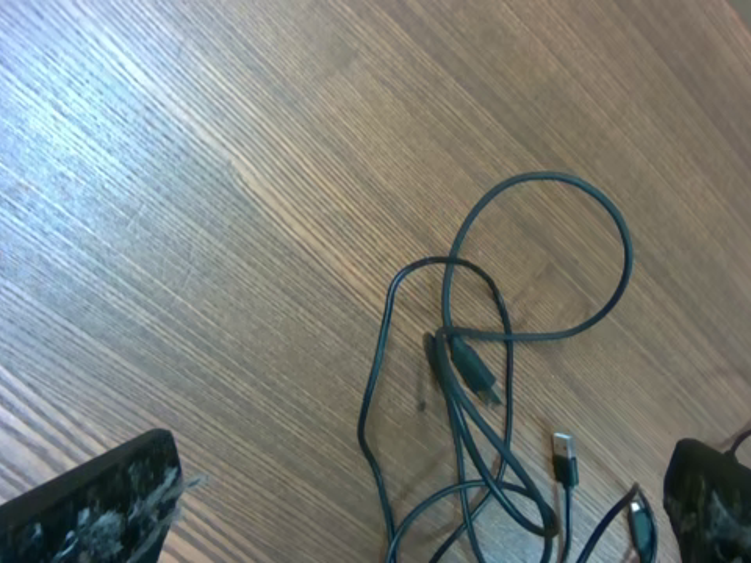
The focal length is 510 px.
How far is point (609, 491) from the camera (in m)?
0.32
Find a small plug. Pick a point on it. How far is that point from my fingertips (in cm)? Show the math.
Where the fingertips would meet: pixel (424, 462), depth ≈ 9.5 cm
Small plug: pixel (565, 462), depth ≈ 30.3 cm
Forward = object depth − fingertip depth = 30.3 − 9.5 = 20.8 cm
Right of the fingertips ≈ 8.2 cm
Down from the fingertips ≈ 7.4 cm
Straight-line distance = √(forward² + right² + down²) = √(20.8² + 8.2² + 7.4²) = 23.6 cm
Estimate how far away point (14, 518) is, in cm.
6.1
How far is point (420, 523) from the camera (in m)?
0.27
